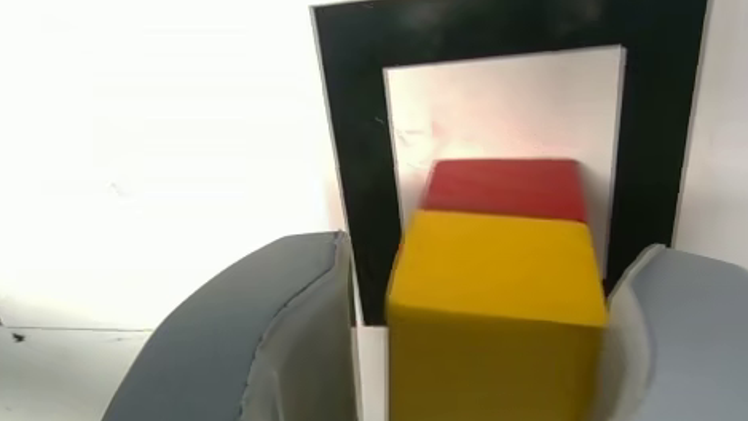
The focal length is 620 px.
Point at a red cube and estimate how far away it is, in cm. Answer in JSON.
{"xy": [507, 187], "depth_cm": 16.0}
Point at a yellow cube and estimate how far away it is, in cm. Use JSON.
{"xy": [495, 337], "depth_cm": 11.1}
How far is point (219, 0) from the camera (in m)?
0.172
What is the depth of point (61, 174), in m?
0.216
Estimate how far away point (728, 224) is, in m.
0.175
